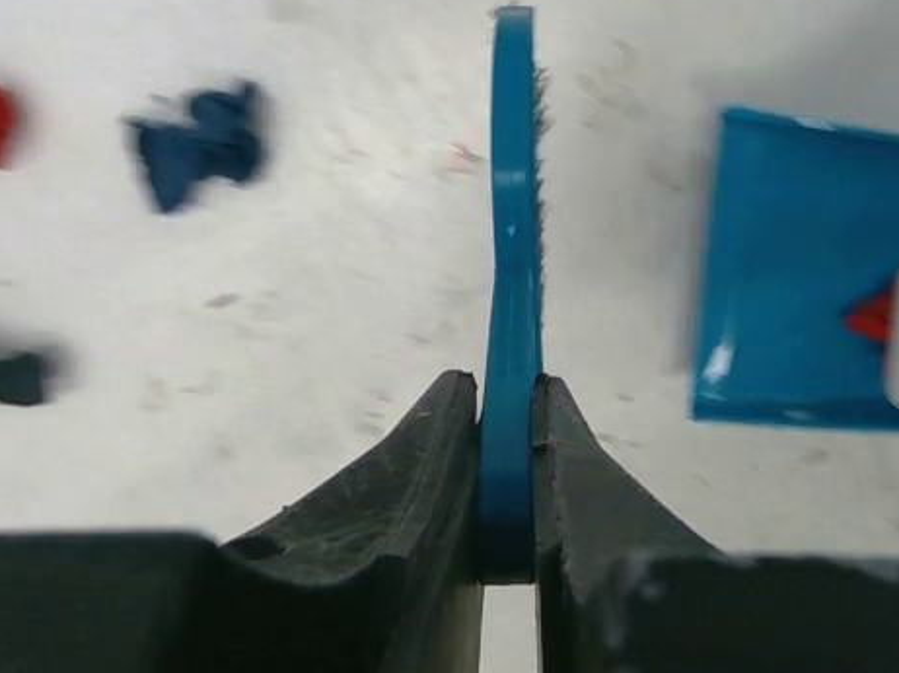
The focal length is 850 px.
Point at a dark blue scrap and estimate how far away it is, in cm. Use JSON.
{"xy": [205, 148], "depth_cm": 34.4}
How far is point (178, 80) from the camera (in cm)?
35.6
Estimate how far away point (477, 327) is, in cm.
37.7
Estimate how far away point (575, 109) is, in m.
0.36
